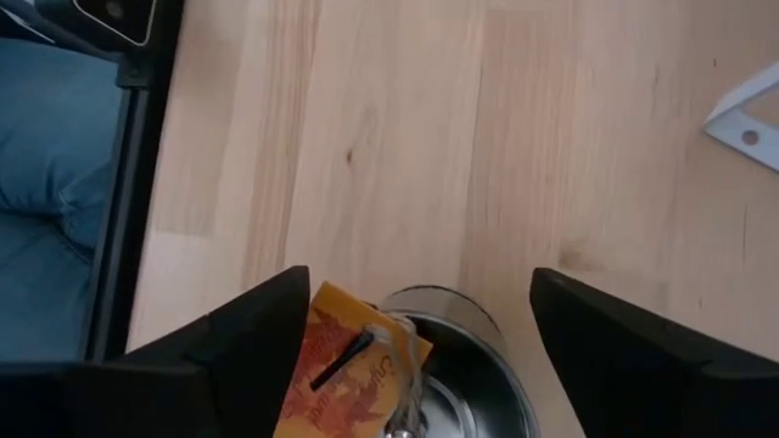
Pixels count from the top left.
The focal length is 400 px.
Teleop question: on the wrist feed, do I drive up or down to aim at the tin can? Return JSON.
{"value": "down"}

Move the end effector until it points at the orange paper tag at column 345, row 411 — how far in each direction, sideways and vertical in inches? Return JSON. Count right and up as positive.
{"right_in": -0.8, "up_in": -0.9}

Is the tin can further left than the gripper is? Return JSON.
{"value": false}

